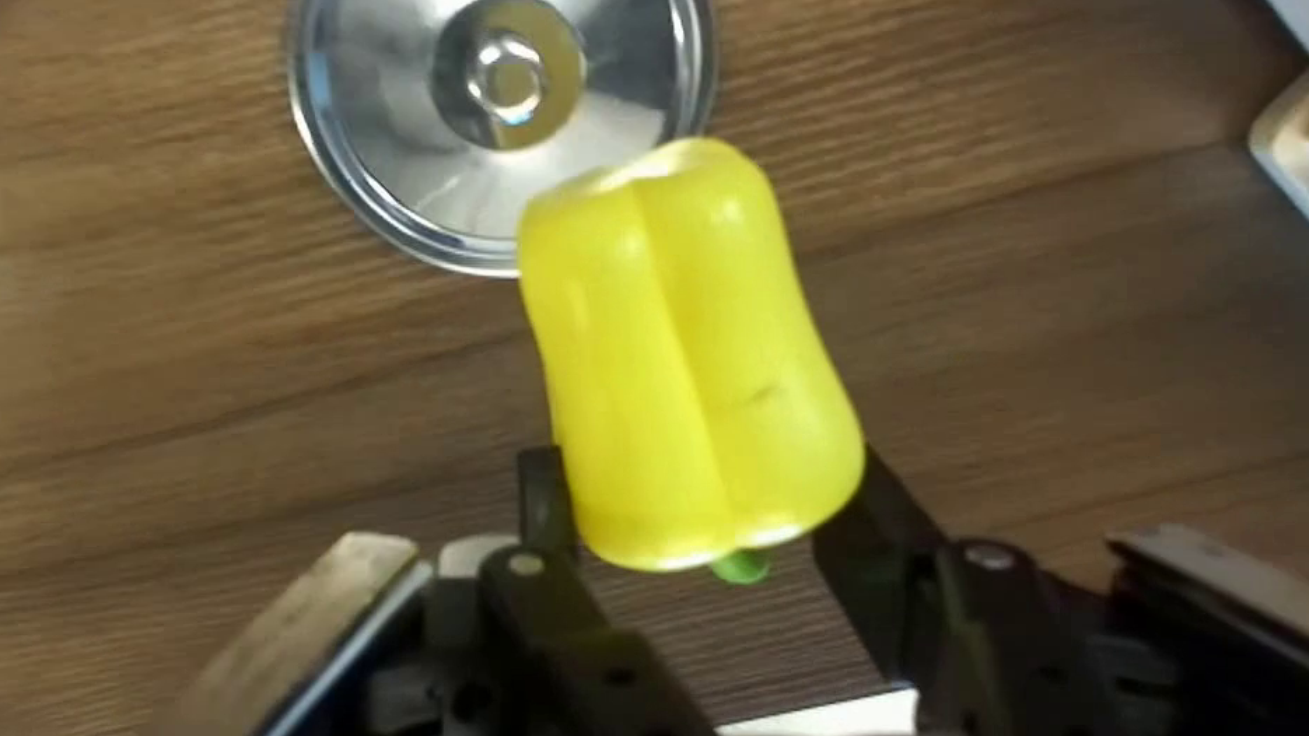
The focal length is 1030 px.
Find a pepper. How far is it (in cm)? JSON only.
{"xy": [688, 351], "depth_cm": 14.8}
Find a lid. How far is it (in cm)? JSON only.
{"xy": [504, 76], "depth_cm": 24.1}
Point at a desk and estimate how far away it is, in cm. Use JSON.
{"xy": [100, 374], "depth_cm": 27.6}
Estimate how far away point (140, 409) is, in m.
0.281
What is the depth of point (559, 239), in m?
0.152
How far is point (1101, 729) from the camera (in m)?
0.088
